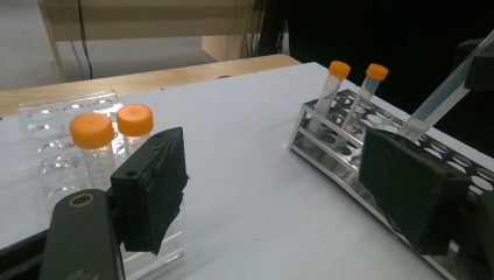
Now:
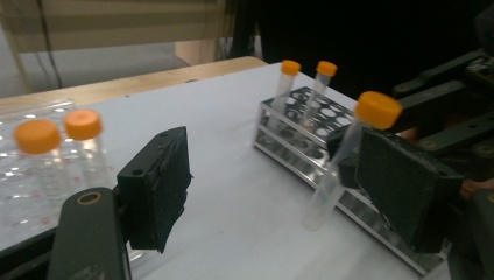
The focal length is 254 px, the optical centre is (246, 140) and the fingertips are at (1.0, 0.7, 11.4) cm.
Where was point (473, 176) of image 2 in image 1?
out of view
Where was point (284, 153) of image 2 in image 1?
[321, 157]
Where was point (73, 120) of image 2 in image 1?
[126, 115]
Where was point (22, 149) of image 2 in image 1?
[75, 143]
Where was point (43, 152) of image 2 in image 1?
[97, 147]
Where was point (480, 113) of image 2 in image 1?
out of view
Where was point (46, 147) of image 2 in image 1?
[100, 142]
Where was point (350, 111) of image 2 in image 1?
[398, 119]
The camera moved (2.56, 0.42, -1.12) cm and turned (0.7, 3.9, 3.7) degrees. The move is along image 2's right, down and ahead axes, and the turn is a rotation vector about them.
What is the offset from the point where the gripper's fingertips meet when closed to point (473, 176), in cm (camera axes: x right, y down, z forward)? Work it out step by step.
In image 1: out of view, so can't triangulate
Depth by eye: about 13.0 cm
Right of the camera = (x - centre x) * depth / focal length = (473 - 246) * 13.0 / 254 = 11.6 cm
Down from the camera = (y - centre y) * depth / focal length = (176 - 140) * 13.0 / 254 = 1.8 cm
Offset = (right, down, depth) - fingertips = (11.6, 1.8, 13.0) - (1.0, 0.7, 11.4) = (10.6, 1.1, 1.6) cm
Between the fingers? no
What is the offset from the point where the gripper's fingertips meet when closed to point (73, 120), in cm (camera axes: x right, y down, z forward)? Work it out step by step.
In image 1: (126, 115)
Lens distortion: small
Corrected for the turn = (126, 115) rotated by (-0.7, -3.9, -3.7) degrees = (103, 126)
Shift in x = 103 - 73 = 30 px
Pixels from centre = 103 - 246 = -143 px
Depth = (focal length * move right - pixels from centre * move ahead) / shift = (254 * 2.56 - (-143) * (-1.12)) / 30 = (650.24 - 160.16) / 30 = 490.08 / 30 = 16.3 cm
Right of the camera = (x - centre x) * depth / focal length = (73 - 246) * 16.3 / 254 = -11.1 cm
Down from the camera = (y - centre y) * depth / focal length = (120 - 140) * 16.3 / 254 = -1.3 cm
Offset = (right, down, depth) - fingertips = (-11.1, -1.3, 16.3) - (1.0, 0.7, 11.4) = (-12.1, -2.0, 4.9) cm
Between the fingers? no
